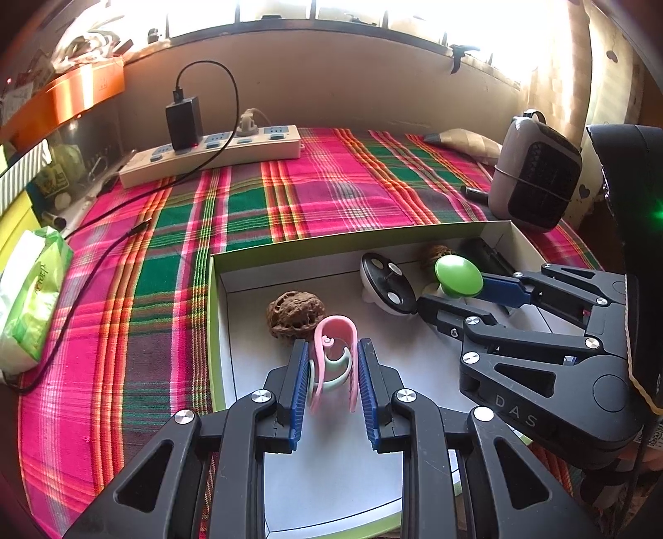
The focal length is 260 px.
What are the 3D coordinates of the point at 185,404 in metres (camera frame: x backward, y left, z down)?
(-0.109, 0.078, 0.065)

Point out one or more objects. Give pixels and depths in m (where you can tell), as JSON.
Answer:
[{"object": "green-edged box", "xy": [331, 241], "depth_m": 0.148}, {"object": "tissue pack", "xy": [29, 294]}, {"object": "walnut", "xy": [293, 314], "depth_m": 0.121}, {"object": "power strip", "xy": [208, 151], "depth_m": 0.255}, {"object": "grey heater", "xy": [534, 183], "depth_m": 0.195}, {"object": "pink clip", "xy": [335, 343], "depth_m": 0.127}]

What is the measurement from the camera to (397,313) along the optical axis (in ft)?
0.459

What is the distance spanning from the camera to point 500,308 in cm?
16.5

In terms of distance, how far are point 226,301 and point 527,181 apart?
30.3 cm

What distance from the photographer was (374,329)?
0.485 ft

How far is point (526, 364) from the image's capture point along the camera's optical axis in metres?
0.071

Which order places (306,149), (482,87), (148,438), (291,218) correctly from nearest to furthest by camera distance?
(148,438) → (291,218) → (306,149) → (482,87)

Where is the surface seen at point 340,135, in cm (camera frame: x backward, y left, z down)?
(-36.8, -1.5, -24.0)

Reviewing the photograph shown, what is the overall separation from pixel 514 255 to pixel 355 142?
286mm

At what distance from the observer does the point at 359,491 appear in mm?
90

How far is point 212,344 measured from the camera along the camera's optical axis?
0.100 meters

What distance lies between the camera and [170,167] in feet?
0.823

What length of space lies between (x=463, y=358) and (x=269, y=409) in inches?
2.94

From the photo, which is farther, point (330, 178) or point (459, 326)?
point (330, 178)

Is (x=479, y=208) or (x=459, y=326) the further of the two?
(x=479, y=208)

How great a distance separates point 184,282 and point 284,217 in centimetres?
9.9

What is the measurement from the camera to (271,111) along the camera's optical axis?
1.304 ft
